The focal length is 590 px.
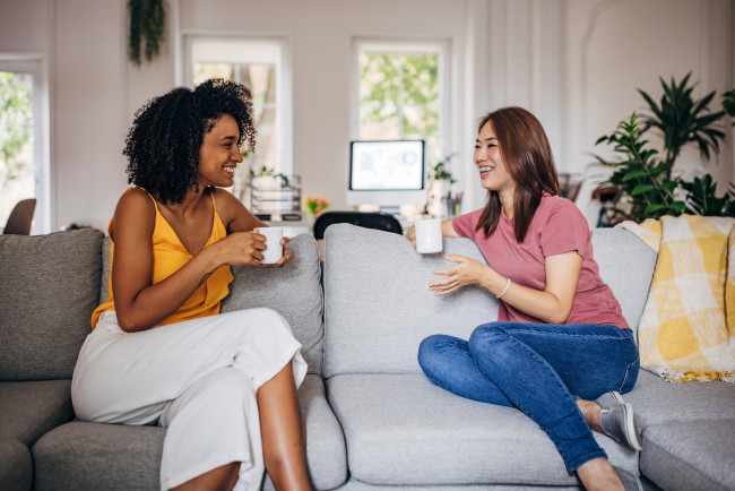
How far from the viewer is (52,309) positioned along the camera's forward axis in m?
1.71

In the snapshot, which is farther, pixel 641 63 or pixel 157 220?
pixel 641 63

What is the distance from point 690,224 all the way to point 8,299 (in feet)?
7.05

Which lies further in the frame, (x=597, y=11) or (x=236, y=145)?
(x=597, y=11)

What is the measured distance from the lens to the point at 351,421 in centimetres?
137

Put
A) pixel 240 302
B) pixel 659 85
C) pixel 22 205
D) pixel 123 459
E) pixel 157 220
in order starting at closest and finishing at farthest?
1. pixel 123 459
2. pixel 157 220
3. pixel 240 302
4. pixel 22 205
5. pixel 659 85

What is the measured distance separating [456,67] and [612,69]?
1.41 m

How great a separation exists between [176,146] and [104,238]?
1.75ft

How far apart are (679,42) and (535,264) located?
4.16 metres

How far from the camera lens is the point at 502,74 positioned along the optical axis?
17.7 feet

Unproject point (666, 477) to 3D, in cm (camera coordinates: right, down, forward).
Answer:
(65, 51, 129)

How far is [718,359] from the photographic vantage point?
1.77 metres

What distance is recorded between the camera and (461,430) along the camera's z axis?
4.37 ft

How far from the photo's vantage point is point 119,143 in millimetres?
5047

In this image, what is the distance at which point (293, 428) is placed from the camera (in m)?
1.24

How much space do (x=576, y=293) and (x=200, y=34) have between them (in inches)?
189

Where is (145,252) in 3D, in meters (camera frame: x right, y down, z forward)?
(-0.52, 0.02, 1.38)

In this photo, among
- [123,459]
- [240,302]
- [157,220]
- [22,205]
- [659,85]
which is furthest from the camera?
[659,85]

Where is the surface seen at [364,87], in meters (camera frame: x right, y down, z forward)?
(-0.03, -1.52, 5.71)

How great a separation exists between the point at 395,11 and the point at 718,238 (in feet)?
14.0

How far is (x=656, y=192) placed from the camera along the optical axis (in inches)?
120

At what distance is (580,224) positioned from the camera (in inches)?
61.3

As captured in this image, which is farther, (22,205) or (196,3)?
(196,3)
